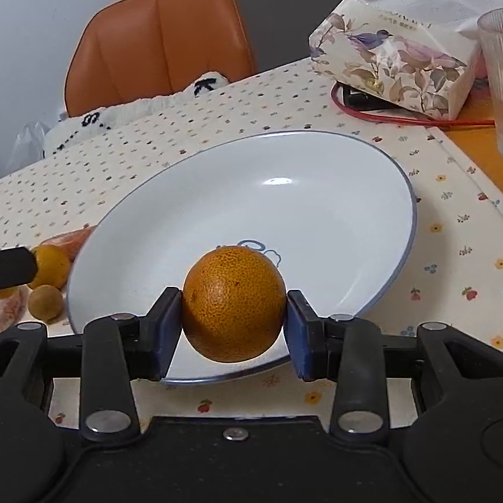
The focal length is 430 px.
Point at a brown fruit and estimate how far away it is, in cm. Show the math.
Pixel: (234, 294)
Endpoints: (233, 246), (233, 362)
Size in the image = 362 - 246 = 116 px
True size ≈ 3.6 cm
Depth = focal length × true size / size in the image = 430 × 3.6 / 116 = 13.3 cm
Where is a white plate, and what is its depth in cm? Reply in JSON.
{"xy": [324, 203], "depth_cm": 27.5}
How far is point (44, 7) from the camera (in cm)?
154.2
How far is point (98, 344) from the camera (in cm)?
8.1
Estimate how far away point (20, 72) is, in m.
1.665
